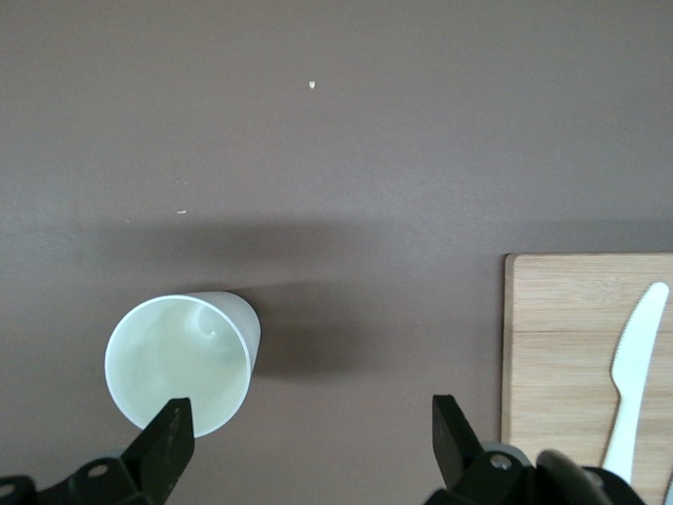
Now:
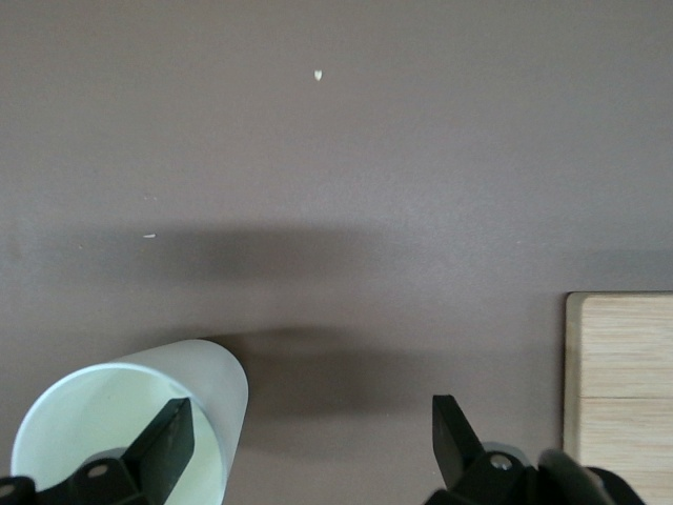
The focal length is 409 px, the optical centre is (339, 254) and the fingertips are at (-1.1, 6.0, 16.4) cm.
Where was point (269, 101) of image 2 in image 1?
[273, 105]
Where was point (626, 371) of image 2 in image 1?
[546, 312]
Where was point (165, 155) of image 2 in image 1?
[192, 148]
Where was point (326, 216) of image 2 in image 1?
[319, 195]
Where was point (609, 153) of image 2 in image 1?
[539, 144]
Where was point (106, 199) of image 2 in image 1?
[147, 183]
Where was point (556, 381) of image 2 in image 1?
[498, 322]
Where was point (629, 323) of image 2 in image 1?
[549, 275]
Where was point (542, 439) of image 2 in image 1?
[486, 366]
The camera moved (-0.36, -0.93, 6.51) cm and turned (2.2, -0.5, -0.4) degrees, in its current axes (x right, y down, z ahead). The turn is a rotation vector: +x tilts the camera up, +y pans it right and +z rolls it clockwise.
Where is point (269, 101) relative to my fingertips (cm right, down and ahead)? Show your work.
Same point in image 1: (273, 105)
Lens distortion: small
Without the rotation = (273, 105) rotated by (-2.2, 0.5, 0.4) degrees = (278, 122)
Disparity in y = 122 - 101 = 21 px
Pixels from centre = 122 - 254 = -132 px
Depth = (focal length * move down - pixels from centre * move ahead) / disparity = (409 * (-0.93) - (-132) * 6.51) / 21 = (-380.37 - (-859.32)) / 21 = 478.95 / 21 = 22.8 cm
Right of the camera = (x - centre x) * depth / focal length = (269 - 339) * 22.8 / 409 = -3.9 cm
Down from the camera = (y - centre y) * depth / focal length = (101 - 254) * 22.8 / 409 = -8.5 cm
From the fingertips = (right, down, depth) - fingertips = (-3.9, -8.5, 22.8) - (-1.1, 6.0, 16.4) = (-2.8, -14.5, 6.4) cm
Would the fingertips close on that exact spot? no
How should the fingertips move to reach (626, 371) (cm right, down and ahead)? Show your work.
Same point in image 1: (546, 312)
Lens distortion: small
Without the rotation = (546, 312) rotated by (-2.2, 0.5, 0.4) degrees = (551, 330)
Disparity in x = 551 - 626 = -75 px
Pixels from centre = 551 - 339 = 212 px
Depth = (focal length * move right - pixels from centre * move ahead) / disparity = (409 * (-0.36) - 212 * 6.51) / (-75) = (-147.24 - 1380.12) / (-75) = -1527.36 / (-75) = 20.4 cm
Right of the camera ~ 14.5 cm
Down from the camera ~ 6.0 cm
From the fingertips = (right, down, depth) - fingertips = (14.5, 6.0, 20.4) - (-1.1, 6.0, 16.4) = (15.6, 0.0, 4.0) cm
Would the fingertips close on that exact spot? no
